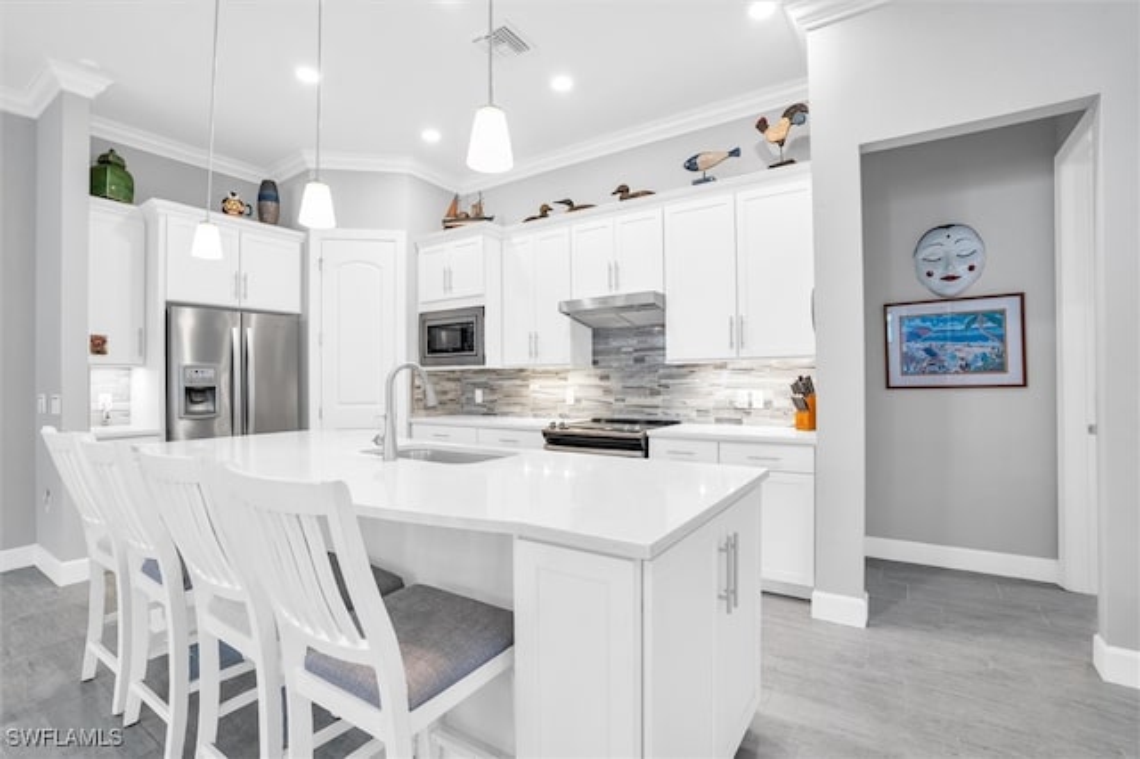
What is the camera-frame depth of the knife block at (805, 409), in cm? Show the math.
Edge pixels: (806, 392), (806, 431)
Real size across the line of sight ≈ 23.1 cm
Size in the image = 431 - 392 = 39 px
Focal length ≈ 540 px
Depth = focal length · real size / size in the image = 540 · 23.1 / 39 = 319.8 cm
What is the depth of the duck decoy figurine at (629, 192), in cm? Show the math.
Edge pixels: (616, 198), (653, 191)
Real size across the line of sight ≈ 27.9 cm
Size in the image = √((653 - 616)² + (198 - 191)²) = 38 px
Depth = focal length · real size / size in the image = 540 · 27.9 / 38 = 396.5 cm
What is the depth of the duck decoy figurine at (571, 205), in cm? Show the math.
Edge pixels: (553, 202), (595, 206)
Real size across the line of sight ≈ 32.4 cm
Size in the image = √((595 - 553)² + (206 - 202)²) = 42 px
Depth = focal length · real size / size in the image = 540 · 32.4 / 42 = 416.6 cm
